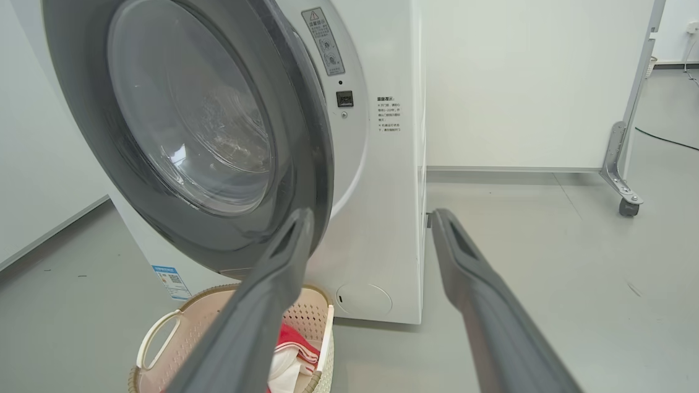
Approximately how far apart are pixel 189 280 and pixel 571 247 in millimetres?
879

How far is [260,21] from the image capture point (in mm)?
224

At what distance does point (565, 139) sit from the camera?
0.868 metres

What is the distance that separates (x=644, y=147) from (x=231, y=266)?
1.514 meters

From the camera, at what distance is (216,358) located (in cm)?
5.6

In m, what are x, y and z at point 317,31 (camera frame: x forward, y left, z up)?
(0.346, 0.037, 0.190)

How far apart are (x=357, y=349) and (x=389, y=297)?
0.396 feet

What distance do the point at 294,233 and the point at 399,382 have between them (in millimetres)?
518

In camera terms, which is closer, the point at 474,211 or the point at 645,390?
the point at 645,390

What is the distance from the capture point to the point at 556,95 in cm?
80.7

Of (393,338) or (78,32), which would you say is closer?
(78,32)

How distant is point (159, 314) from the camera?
706 millimetres

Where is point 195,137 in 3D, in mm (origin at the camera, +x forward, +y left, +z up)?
(497, 249, 96)

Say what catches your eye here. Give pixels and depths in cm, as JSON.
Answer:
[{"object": "black castor", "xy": [628, 208], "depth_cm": 77.1}]

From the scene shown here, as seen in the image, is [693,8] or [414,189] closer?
[414,189]

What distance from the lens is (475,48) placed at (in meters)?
0.794

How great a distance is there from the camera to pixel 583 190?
0.927 metres

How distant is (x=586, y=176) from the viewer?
99.6 centimetres
